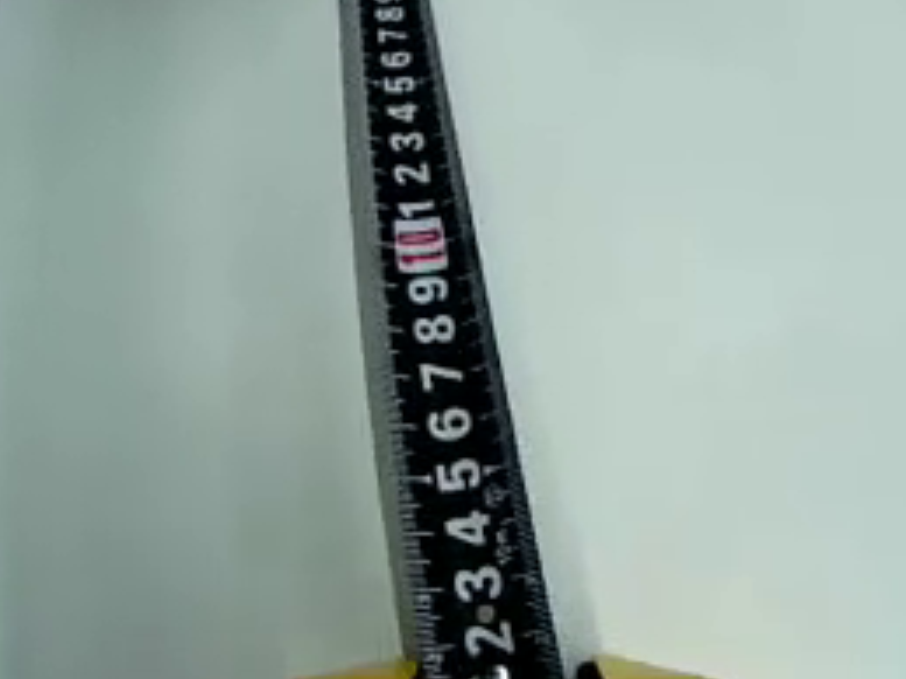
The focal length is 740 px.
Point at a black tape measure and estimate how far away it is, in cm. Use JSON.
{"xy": [463, 526], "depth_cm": 12.9}
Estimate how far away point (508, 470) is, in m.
0.134
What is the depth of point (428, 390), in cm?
14.1
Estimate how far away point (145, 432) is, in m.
0.152
